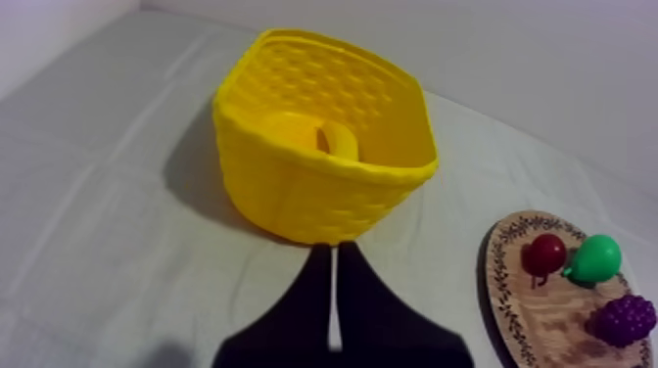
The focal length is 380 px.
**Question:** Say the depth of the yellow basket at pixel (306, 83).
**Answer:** About 47.2 cm.

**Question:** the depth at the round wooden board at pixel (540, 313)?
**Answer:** Looks like 37.3 cm.

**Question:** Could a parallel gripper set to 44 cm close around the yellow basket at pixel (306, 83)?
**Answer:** Yes.

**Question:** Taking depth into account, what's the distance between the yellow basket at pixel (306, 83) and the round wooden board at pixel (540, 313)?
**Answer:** ~40.3 cm

